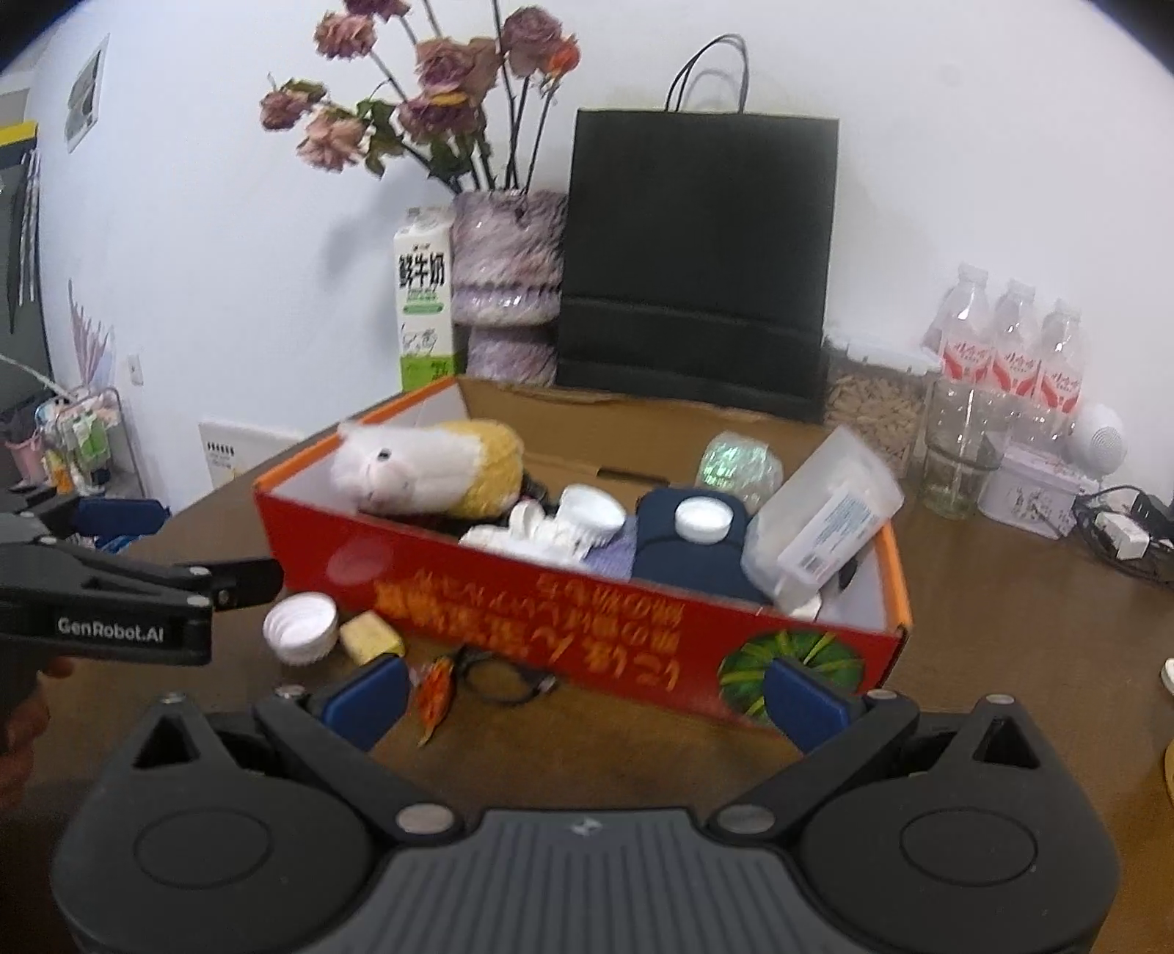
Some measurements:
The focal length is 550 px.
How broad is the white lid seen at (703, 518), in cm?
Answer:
3.1
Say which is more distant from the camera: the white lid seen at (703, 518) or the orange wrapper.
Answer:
white lid
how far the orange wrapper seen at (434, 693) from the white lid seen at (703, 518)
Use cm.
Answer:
16.4
